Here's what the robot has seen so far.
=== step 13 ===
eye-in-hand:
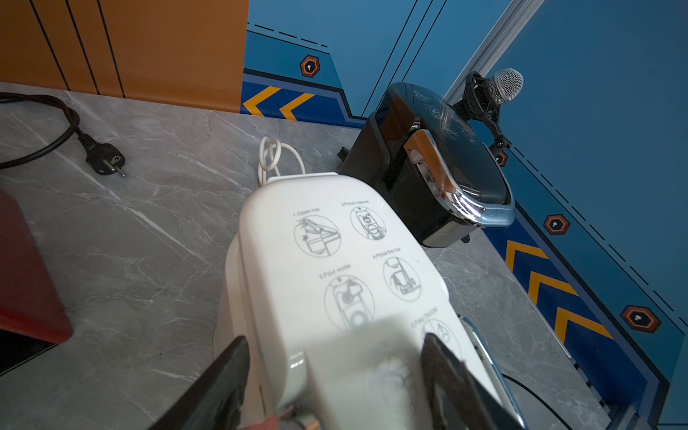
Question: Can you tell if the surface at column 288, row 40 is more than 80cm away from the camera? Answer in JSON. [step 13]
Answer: {"value": false}

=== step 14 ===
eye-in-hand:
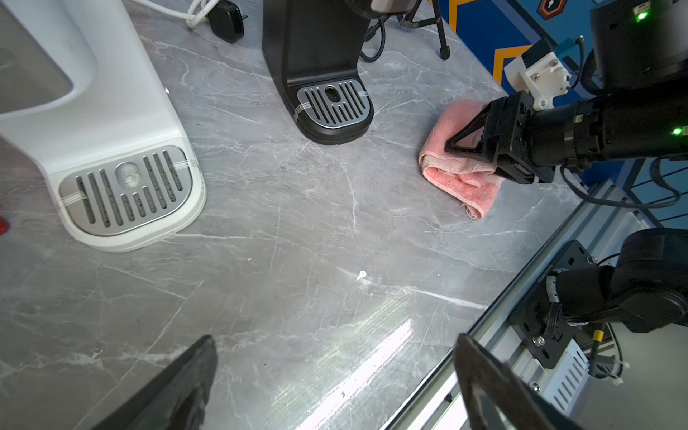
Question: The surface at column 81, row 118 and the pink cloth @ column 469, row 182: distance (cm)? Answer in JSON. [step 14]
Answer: {"value_cm": 42}

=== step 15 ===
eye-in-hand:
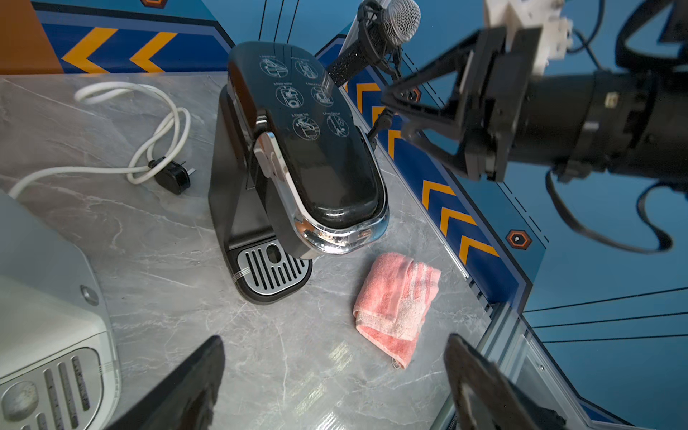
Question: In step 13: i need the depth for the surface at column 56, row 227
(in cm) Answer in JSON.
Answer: {"value_cm": 28}

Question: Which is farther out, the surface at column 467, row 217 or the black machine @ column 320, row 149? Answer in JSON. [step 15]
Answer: {"value": "surface at column 467, row 217"}

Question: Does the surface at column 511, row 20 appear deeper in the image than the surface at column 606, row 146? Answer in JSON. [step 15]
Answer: {"value": true}

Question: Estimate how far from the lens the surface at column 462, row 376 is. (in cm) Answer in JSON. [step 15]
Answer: {"value_cm": 8}

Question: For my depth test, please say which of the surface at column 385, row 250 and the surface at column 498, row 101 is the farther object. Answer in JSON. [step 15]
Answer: {"value": "surface at column 385, row 250"}

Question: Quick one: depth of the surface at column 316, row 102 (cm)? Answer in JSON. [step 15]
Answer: {"value_cm": 21}

